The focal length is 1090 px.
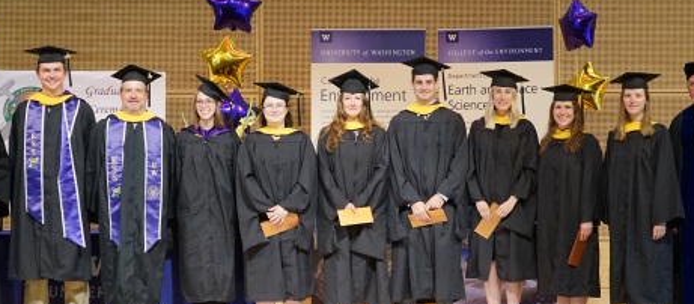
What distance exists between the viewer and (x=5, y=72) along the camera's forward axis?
812cm

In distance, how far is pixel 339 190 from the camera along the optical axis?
646 centimetres

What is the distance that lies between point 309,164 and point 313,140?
5.22 feet

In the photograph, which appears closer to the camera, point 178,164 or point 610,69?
point 178,164

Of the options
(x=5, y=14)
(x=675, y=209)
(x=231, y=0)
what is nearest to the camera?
(x=675, y=209)

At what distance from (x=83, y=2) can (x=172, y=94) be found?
3.43ft

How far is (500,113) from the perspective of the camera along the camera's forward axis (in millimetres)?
6654

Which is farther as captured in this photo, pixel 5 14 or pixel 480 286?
pixel 5 14

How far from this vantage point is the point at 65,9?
29.2 ft

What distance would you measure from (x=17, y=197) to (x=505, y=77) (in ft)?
9.76

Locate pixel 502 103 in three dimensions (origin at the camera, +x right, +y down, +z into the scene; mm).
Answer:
(939, -296, 6603)

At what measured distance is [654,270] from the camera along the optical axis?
20.5ft

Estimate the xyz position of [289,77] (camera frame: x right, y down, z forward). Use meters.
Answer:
(-0.47, -0.61, 8.86)

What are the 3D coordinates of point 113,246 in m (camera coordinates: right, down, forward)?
(-1.36, 0.55, 6.31)

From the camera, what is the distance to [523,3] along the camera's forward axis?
8919 mm

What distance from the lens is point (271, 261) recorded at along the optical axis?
20.9 feet

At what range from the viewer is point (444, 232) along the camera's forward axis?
6.43 metres

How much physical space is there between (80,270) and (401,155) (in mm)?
1999

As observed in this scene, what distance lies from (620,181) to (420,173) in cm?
117

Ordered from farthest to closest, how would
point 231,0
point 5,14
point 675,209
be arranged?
point 5,14 → point 231,0 → point 675,209

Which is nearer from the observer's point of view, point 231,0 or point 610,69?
point 231,0

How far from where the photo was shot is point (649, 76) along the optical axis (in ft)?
21.0

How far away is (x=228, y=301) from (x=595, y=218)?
223cm
